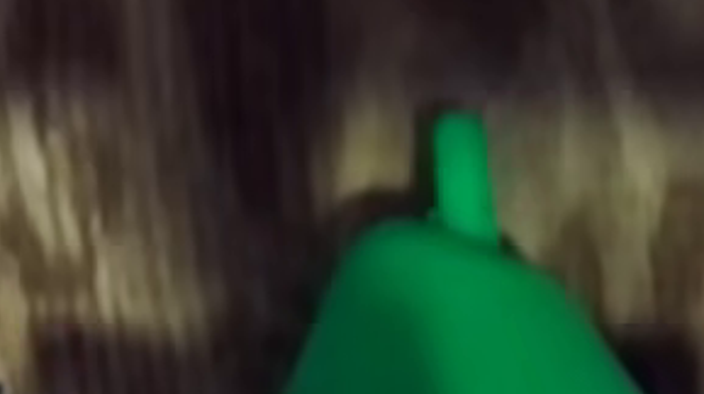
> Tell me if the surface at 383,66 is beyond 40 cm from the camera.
No
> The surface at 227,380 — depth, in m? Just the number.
0.168
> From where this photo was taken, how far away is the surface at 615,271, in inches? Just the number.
6.0
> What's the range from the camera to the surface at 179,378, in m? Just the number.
0.169
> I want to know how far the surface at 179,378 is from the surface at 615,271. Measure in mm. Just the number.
80
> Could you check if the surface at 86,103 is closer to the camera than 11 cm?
No
